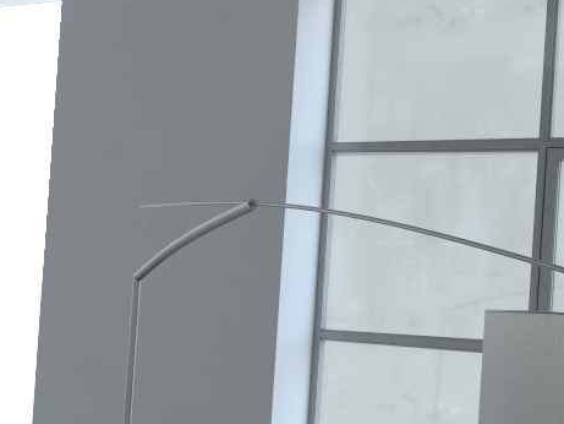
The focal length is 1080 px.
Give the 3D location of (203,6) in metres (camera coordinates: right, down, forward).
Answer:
(-0.32, -0.83, 4.48)

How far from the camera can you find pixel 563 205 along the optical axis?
17.7m

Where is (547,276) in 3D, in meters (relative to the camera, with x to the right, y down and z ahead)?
(0.99, 0.24, 4.02)

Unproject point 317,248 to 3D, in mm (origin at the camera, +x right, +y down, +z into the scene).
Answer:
(146, 150, 4460)

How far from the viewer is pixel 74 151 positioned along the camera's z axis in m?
4.70

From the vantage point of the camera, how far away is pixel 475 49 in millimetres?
18247

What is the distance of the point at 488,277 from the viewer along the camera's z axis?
17265 millimetres

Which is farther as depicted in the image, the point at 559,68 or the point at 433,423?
the point at 559,68

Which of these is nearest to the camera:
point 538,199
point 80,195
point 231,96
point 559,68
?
point 538,199

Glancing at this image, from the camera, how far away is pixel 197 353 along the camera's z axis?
14.1 feet

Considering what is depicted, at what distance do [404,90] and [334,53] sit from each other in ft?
42.9

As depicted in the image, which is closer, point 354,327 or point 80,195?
point 80,195

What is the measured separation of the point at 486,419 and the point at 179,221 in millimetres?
2978

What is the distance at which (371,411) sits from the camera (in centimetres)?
1560

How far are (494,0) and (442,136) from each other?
2.43 meters

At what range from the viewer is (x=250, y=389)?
418cm

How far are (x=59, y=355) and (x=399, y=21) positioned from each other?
13.5m

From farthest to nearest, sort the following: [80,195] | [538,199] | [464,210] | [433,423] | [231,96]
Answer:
[464,210] → [433,423] → [80,195] → [231,96] → [538,199]

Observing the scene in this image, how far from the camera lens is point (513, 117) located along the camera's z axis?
17.8m

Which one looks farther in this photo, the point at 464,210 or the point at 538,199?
the point at 464,210

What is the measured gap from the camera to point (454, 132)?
1751 centimetres

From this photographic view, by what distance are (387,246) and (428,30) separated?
371 cm

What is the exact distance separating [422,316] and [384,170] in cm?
233
